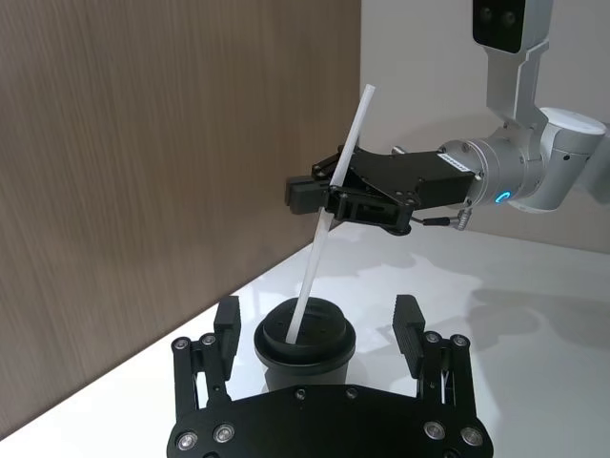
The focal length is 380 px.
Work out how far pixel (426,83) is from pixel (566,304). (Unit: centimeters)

approximately 47.0cm

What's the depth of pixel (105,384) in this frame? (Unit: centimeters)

approximately 41.4cm

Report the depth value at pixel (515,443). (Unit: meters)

approximately 0.336m

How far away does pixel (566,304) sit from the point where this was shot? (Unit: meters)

approximately 0.545m

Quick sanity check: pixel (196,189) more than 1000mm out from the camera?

no

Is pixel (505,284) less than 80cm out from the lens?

yes

